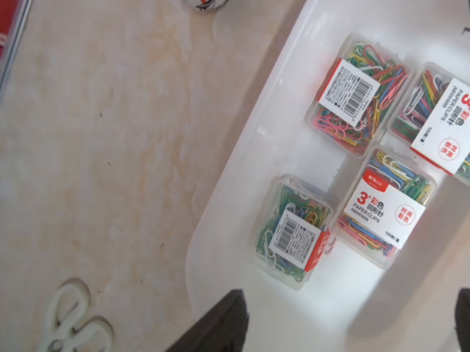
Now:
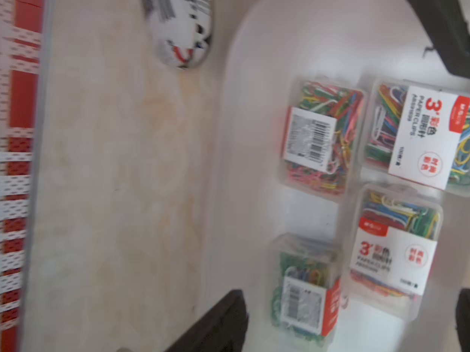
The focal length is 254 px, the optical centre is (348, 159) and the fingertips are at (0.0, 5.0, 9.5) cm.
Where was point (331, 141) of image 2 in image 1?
[368, 102]
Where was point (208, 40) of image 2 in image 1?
out of view
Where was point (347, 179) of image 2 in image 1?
[371, 142]
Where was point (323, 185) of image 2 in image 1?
[346, 139]
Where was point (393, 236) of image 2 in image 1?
[391, 193]
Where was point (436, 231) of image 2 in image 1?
[427, 199]
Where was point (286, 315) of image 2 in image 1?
[275, 244]
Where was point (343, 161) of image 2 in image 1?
[371, 124]
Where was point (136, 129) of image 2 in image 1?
[134, 59]
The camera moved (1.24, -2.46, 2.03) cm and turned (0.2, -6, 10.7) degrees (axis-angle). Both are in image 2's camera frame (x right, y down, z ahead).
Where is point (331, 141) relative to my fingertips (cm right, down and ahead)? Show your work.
In image 1: (368, 102)
Lens distortion: small, but non-square pixels can throw off triangulation
Depth by eye ≈ 15.6 cm
Right of the camera = (x − centre x) × depth ÷ focal length = (331 − 348) × 15.6 ÷ 254 = -1.0 cm
Down from the camera = (y − centre y) × depth ÷ focal length = (141 − 159) × 15.6 ÷ 254 = -1.1 cm
From the fingertips = (right, down, depth) − fingertips = (-1.0, -1.1, 15.6) − (0.0, 5.0, 9.5) = (-1.0, -6.1, 6.1) cm
Between the fingers? no
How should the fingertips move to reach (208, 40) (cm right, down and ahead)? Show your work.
In image 1: out of view, so can't triangulate
Depth by eye ≈ 18.8 cm
Right of the camera ≈ -10.4 cm
Down from the camera ≈ -8.3 cm
From the fingertips = (right, down, depth) − fingertips = (-10.4, -8.3, 18.8) − (0.0, 5.0, 9.5) = (-10.4, -13.3, 9.3) cm
Between the fingers? no
